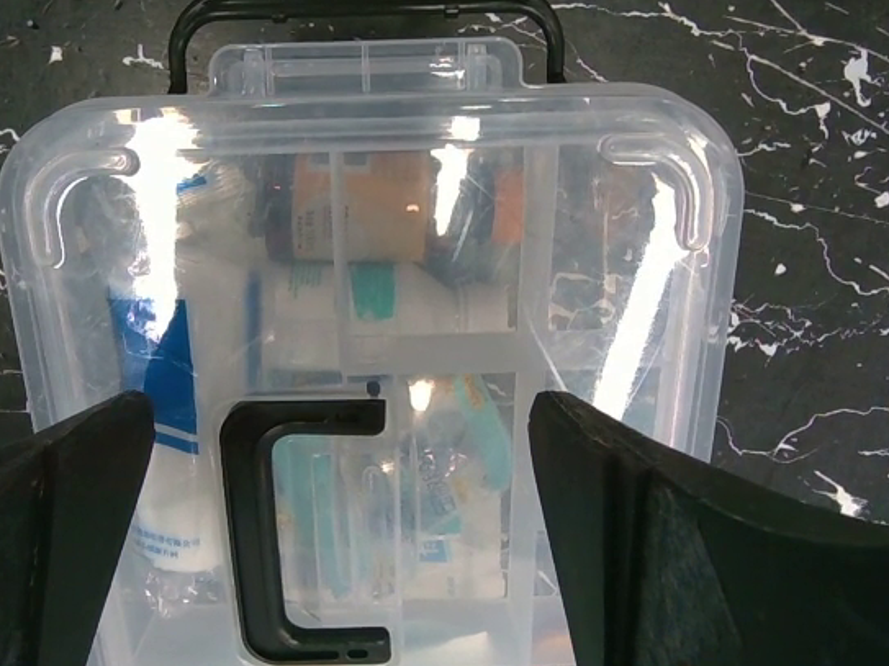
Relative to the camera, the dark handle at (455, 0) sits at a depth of 0.248m.
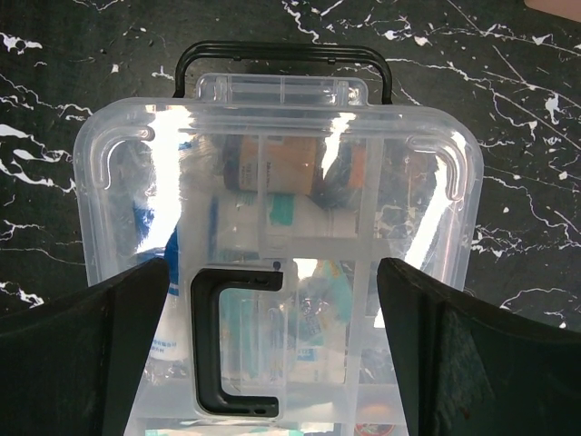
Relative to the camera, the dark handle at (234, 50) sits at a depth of 0.252m.
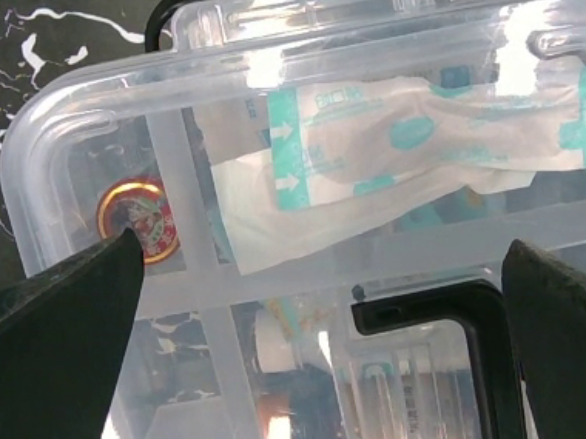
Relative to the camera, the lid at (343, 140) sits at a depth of 0.157m.
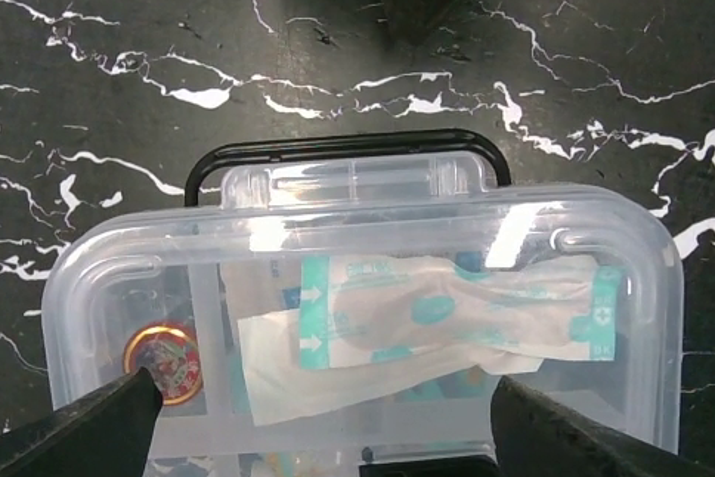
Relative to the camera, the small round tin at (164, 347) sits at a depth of 0.167m.
